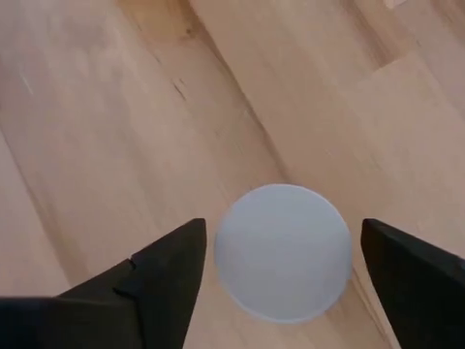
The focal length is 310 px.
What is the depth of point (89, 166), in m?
0.181
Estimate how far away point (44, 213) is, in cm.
18.1
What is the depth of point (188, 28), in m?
0.184
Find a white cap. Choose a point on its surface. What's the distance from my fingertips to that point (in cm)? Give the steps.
Where the fingertips would meet: pixel (287, 229), depth ≈ 10.9 cm
White cap: pixel (283, 240), depth ≈ 9.9 cm
Forward = object depth - fingertip depth = 9.9 - 10.9 = -1.0 cm
Right of the fingertips ≈ -0.2 cm
Down from the fingertips ≈ 0.2 cm
Total distance = √(forward² + right² + down²) = √((-1.0)² + (-0.2)² + 0.2²) = 1.0 cm
